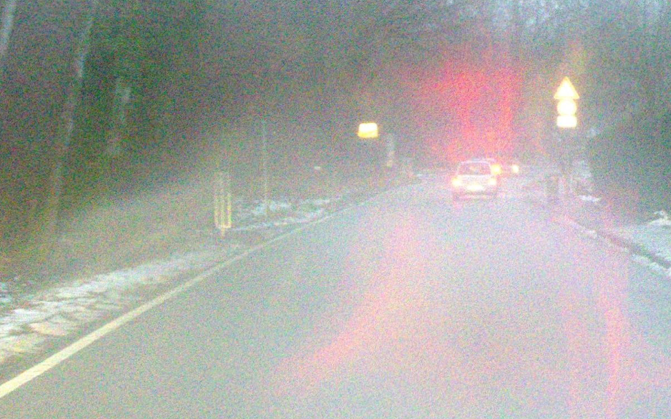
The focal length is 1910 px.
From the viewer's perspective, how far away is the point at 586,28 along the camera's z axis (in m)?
65.1

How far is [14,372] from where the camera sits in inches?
553

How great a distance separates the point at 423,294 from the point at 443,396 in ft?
30.0

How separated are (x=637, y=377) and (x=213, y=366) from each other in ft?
10.7

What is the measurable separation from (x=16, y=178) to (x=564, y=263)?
39651mm

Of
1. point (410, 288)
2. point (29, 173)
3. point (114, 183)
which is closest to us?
point (410, 288)

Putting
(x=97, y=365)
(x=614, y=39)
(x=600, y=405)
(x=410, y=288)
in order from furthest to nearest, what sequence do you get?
(x=614, y=39)
(x=410, y=288)
(x=97, y=365)
(x=600, y=405)

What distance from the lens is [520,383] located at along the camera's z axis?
13.0 metres

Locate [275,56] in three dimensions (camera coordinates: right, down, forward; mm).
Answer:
(-1575, -3968, 49607)

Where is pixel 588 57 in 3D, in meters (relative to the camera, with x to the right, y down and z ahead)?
(8.68, -5.17, 65.28)

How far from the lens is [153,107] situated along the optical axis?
36427 mm

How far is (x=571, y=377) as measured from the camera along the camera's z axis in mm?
13261

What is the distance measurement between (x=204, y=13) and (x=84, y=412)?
27.3 meters

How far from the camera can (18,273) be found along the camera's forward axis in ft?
92.7

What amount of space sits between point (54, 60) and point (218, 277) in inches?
261

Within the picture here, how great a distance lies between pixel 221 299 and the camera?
66.8 feet

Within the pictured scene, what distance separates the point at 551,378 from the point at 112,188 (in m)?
23.2

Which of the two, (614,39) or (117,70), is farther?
(614,39)

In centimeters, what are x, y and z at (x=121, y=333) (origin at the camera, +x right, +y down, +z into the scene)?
(-185, 107, 1650)

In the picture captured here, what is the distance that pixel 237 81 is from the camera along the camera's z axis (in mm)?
57171

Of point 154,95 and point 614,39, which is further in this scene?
point 614,39

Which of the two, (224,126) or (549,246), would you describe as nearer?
(224,126)

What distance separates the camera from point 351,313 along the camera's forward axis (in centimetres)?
1911
